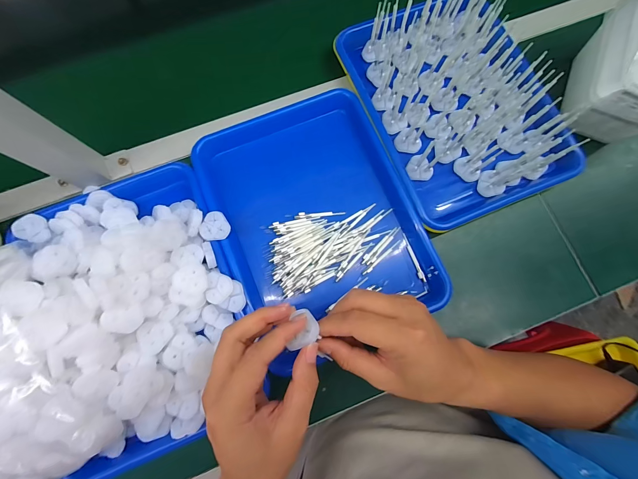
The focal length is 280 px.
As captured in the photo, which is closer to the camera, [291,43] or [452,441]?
[452,441]

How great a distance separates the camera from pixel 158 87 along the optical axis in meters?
0.626

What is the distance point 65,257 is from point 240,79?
1.859ft

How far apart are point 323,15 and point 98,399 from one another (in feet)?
2.578

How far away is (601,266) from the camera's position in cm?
36.9

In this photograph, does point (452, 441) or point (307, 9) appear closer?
point (452, 441)

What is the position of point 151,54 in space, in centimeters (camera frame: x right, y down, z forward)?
(-36.6, -40.4, 60.3)

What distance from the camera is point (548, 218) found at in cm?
39.1

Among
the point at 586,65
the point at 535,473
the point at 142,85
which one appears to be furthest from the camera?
the point at 142,85

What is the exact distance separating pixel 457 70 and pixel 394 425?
49.4 centimetres

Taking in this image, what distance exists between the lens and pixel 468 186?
39.2cm

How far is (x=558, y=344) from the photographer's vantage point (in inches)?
24.43

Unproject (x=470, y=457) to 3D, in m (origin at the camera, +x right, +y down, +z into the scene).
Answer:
(0.144, 0.207, 0.262)

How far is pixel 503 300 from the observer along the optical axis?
38.5 centimetres

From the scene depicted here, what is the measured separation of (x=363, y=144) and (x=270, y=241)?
18.9 centimetres

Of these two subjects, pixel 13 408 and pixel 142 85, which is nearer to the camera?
pixel 13 408

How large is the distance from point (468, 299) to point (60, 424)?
0.474 m

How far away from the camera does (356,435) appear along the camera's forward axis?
344mm

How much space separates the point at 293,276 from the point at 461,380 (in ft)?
0.687

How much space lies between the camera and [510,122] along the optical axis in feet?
1.305

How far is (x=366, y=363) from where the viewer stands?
24.8cm

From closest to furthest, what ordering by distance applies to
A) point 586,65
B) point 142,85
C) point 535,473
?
point 535,473, point 586,65, point 142,85

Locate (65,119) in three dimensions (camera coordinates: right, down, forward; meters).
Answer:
(-0.483, -0.229, 0.526)
